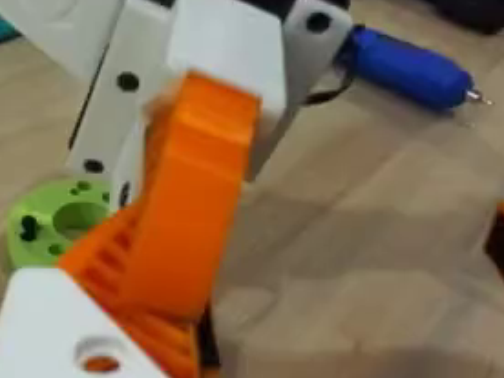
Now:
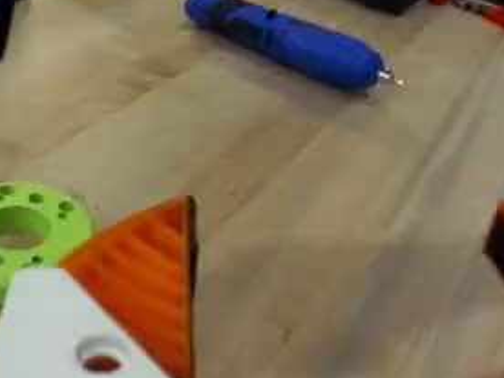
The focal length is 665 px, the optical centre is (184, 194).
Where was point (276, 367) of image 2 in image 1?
out of view
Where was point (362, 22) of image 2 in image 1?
[452, 40]
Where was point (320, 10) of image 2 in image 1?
[409, 26]
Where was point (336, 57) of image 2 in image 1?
[424, 74]
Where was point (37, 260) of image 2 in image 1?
hidden
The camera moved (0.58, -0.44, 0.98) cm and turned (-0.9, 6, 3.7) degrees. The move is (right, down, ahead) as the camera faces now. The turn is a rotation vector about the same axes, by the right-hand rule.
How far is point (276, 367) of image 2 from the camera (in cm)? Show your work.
In image 1: out of view, so can't triangulate
Estimated depth ≈ 35.9 cm
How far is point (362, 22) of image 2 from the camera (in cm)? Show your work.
In image 1: (452, 40)
Lens distortion: small
Corrected for the turn = (452, 40) rotated by (0.9, -6, -3.7) degrees = (365, 20)
Shift in x = 365 - 362 = 3 px, too small to triangulate
Estimated depth ≈ 77.2 cm
